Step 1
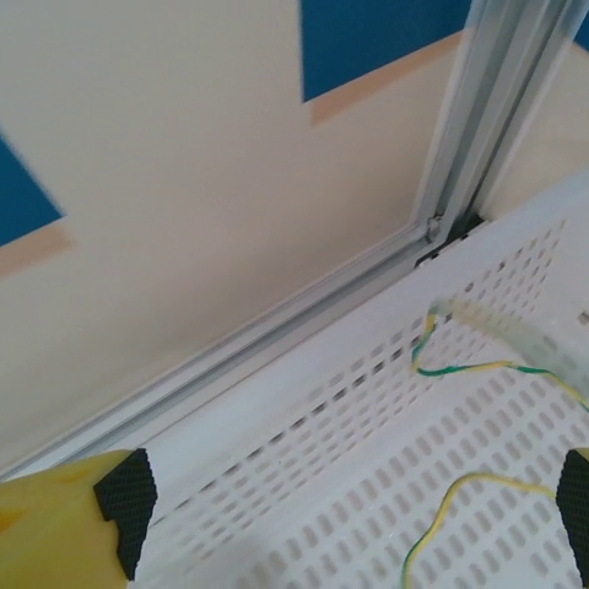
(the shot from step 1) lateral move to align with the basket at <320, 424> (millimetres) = left: 13
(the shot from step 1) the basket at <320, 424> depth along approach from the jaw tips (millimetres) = 99
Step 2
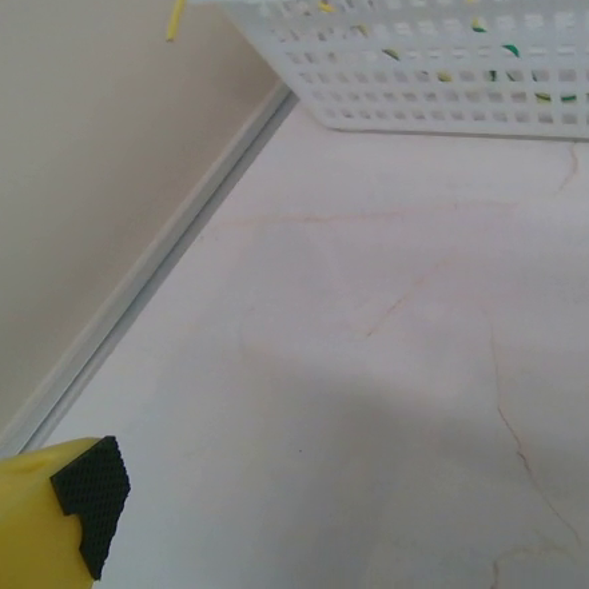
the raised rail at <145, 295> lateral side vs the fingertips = left
